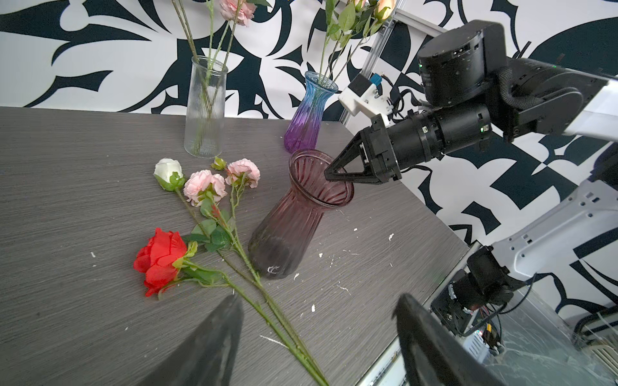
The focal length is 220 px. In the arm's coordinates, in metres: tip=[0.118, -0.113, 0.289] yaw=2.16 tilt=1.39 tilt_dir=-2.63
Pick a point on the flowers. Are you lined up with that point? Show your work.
Flowers: pixel (203, 187)
Where the gripper would land if lowered vertically: below the picture
Error right in the picture ≈ -0.143 m
Error up in the picture ≈ 0.288 m
Picture right, in the arm's axes = (cos(yaw), sin(yaw)) = (cos(2.16), sin(2.16)) = (-0.556, 0.831)
Picture up, in the arm's axes = (-sin(yaw), cos(yaw)) = (-0.831, -0.556)
Move = error right × picture right + error up × picture up = -0.143 × (-0.556, 0.831) + 0.288 × (-0.831, -0.556) = (-0.160, -0.279) m
Goal = tip + move = (0.118, -0.113) + (-0.160, -0.279) = (-0.042, -0.392) m
Length of the move = √((-0.160)² + (-0.279)²) = 0.322 m
Lined up (within 0.02 m)? 0.322 ≥ 0.02, so no
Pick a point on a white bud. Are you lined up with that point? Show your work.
White bud: pixel (168, 169)
Where the gripper would land if lowered vertically: below the picture
Error right in the picture ≈ -0.216 m
Error up in the picture ≈ 0.309 m
Picture right, in the arm's axes = (cos(yaw), sin(yaw)) = (cos(2.16), sin(2.16)) = (-0.556, 0.831)
Picture up, in the arm's axes = (-sin(yaw), cos(yaw)) = (-0.831, -0.556)
Move = error right × picture right + error up × picture up = -0.216 × (-0.556, 0.831) + 0.309 × (-0.831, -0.556) = (-0.137, -0.351) m
Goal = tip + move = (0.118, -0.113) + (-0.137, -0.351) = (-0.019, -0.464) m
Length of the move = √((-0.137)² + (-0.351)²) = 0.377 m
Lined up (within 0.02 m)? 0.377 ≥ 0.02, so no
